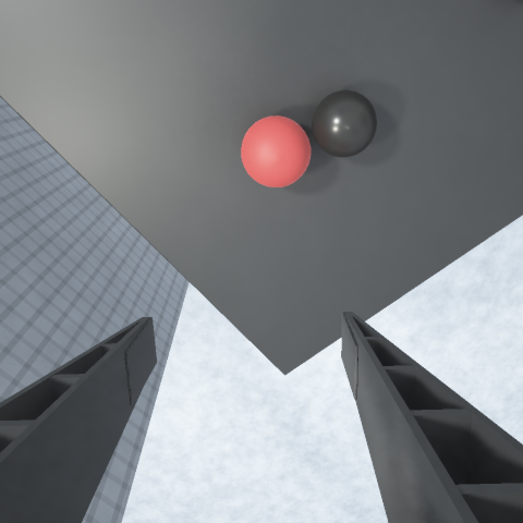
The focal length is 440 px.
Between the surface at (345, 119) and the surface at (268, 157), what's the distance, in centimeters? 8.3
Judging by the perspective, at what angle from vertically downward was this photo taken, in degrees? 24
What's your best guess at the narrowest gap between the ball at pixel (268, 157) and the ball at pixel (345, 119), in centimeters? 0.6
